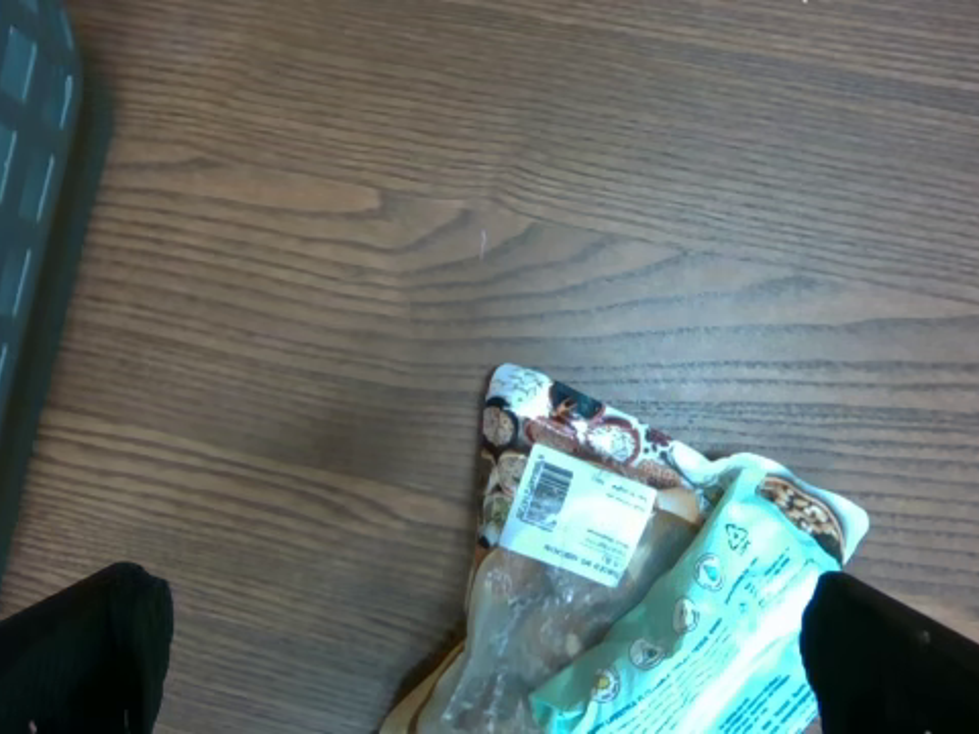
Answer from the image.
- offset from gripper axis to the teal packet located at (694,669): Right by 7.3 centimeters and down by 11.6 centimeters.
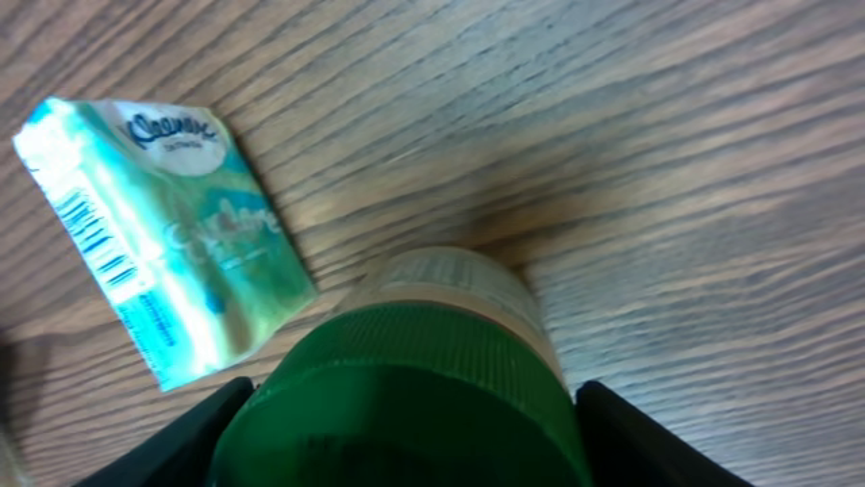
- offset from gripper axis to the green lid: Left by 0.2 centimeters and up by 2.4 centimeters.
